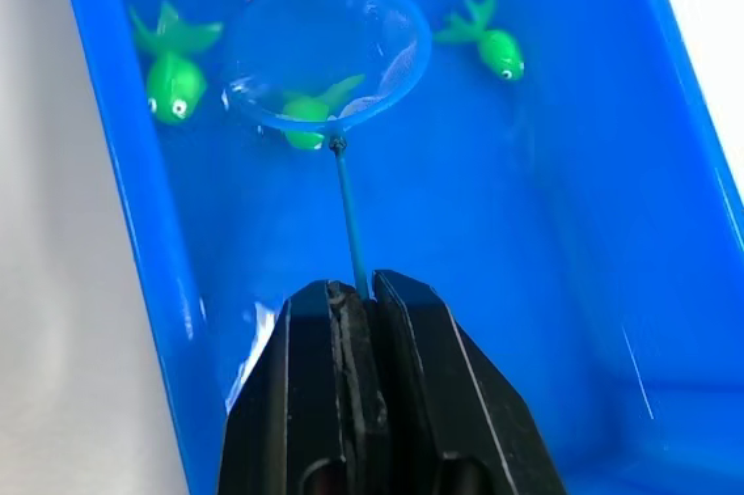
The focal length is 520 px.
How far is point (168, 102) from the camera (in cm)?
16.0
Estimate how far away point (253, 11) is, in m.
0.17
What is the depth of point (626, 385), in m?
0.19
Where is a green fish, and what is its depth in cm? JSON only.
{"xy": [177, 79], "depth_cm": 16.0}
